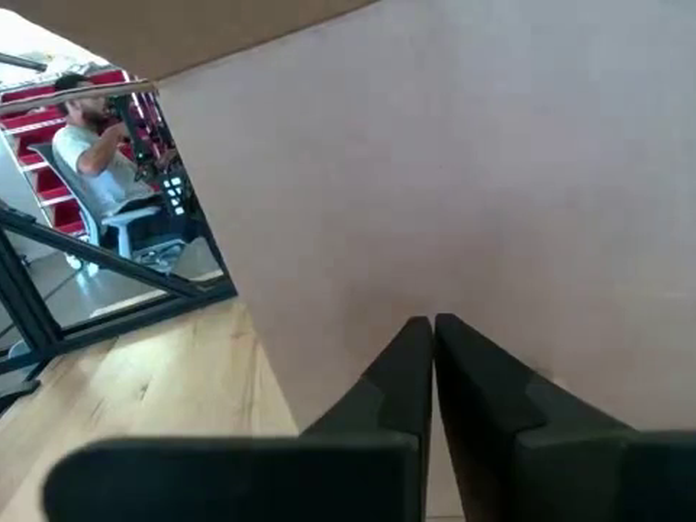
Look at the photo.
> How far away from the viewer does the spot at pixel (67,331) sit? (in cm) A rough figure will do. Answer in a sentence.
I'd estimate 74cm.
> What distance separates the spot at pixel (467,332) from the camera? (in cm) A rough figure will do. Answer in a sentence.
I'd say 9cm.
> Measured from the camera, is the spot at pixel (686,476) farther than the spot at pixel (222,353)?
no
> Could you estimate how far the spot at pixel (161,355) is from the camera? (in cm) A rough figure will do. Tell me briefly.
About 62cm.
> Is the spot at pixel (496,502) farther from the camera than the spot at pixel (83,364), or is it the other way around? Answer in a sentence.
The spot at pixel (83,364) is further away.
